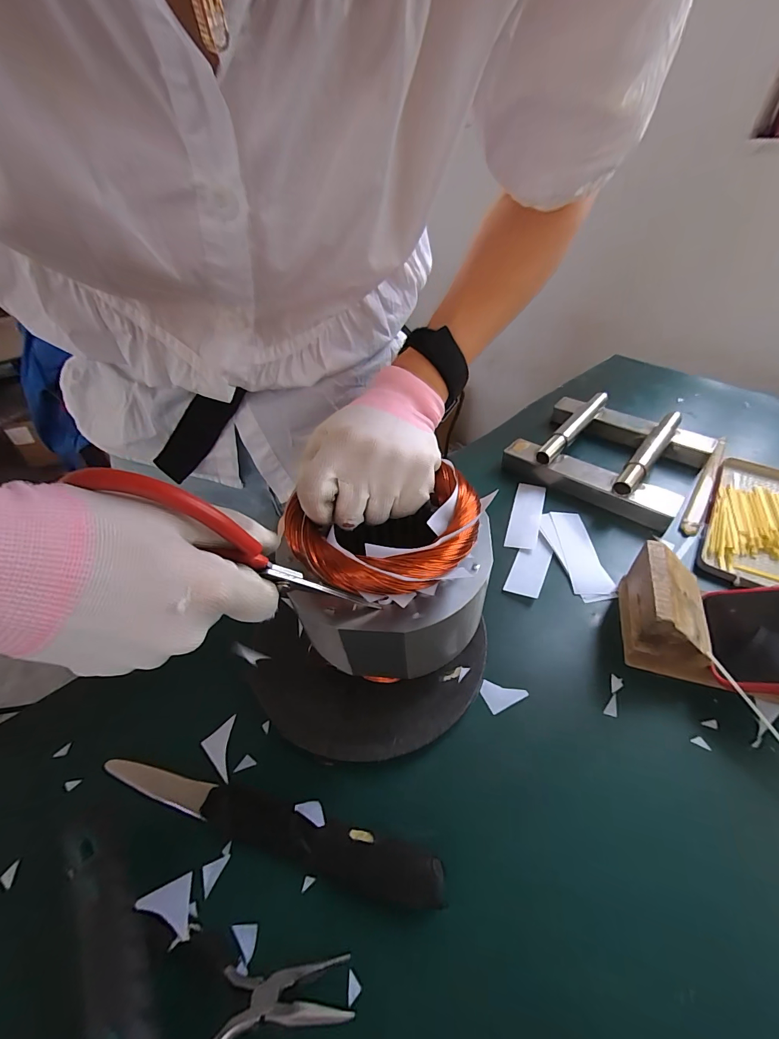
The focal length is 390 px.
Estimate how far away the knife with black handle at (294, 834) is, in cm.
25.0
